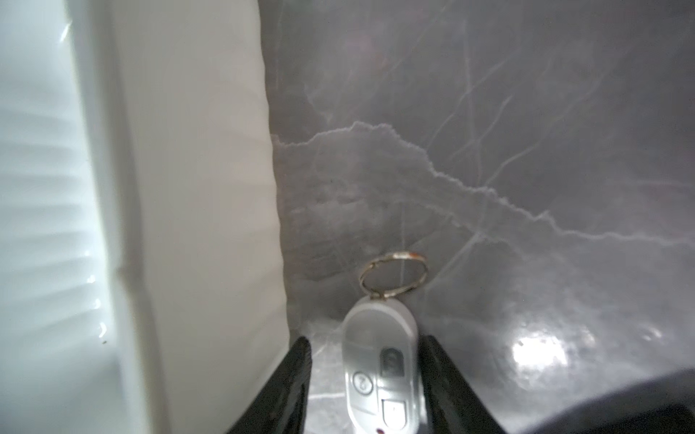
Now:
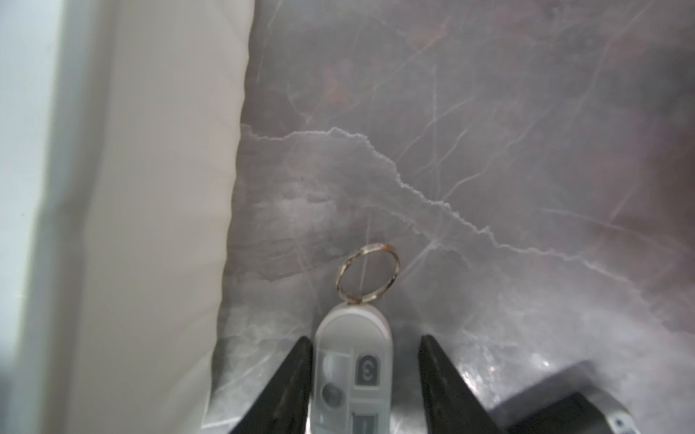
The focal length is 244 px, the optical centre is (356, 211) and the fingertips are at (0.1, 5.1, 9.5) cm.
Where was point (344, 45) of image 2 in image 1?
[356, 25]
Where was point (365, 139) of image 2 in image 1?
[390, 129]
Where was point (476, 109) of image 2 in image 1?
[523, 66]
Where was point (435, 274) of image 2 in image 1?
[482, 269]
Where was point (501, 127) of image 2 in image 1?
[561, 82]
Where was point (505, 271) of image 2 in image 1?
[572, 261]
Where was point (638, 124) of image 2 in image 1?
out of view
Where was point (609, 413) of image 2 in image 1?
out of view
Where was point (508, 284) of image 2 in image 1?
[577, 277]
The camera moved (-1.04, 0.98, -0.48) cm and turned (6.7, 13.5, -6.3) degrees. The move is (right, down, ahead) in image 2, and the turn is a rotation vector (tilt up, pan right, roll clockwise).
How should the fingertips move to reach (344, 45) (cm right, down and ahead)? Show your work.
In image 1: (356, 25)
Lens distortion: small
Corrected for the turn = (356, 25) rotated by (-6.7, -13.5, 6.3) degrees = (318, 62)
Disparity in x = 318 − 344 = -26 px
Pixels from centre = 318 − 356 = -38 px
Depth = (focal length × move right − pixels from centre × move ahead) ÷ disparity = (244 × (-1.04) − (-38) × (-0.48)) ÷ (-26) = (-253.76 − 18.24) ÷ (-26) = -272 ÷ (-26) = 10.5 cm
Right of the camera ≈ -0.5 cm
Down from the camera ≈ -6.7 cm
Offset = (right, down, depth) − fingertips = (-0.5, -6.7, 10.5) − (0.1, 5.1, 9.5) = (-0.6, -11.8, 1.0) cm
Would the fingertips close on that exact spot? no
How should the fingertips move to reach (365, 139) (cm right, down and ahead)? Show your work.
In image 1: (390, 129)
Lens distortion: small
Corrected for the turn = (390, 129) rotated by (-6.7, -13.5, 6.3) degrees = (339, 161)
Disparity in x = 339 − 365 = -26 px
Pixels from centre = 339 − 356 = -17 px
Depth = (focal length × move right − pixels from centre × move ahead) ÷ disparity = (244 × (-1.04) − (-17) × (-0.48)) ÷ (-26) = (-253.76 − 8.16) ÷ (-26) = -261.92 ÷ (-26) = 10.1 cm
Right of the camera ≈ 0.4 cm
Down from the camera ≈ -2.8 cm
Offset = (right, down, depth) − fingertips = (0.4, -2.8, 10.1) − (0.1, 5.1, 9.5) = (0.3, -7.9, 0.6) cm
Would the fingertips close on that exact spot? no
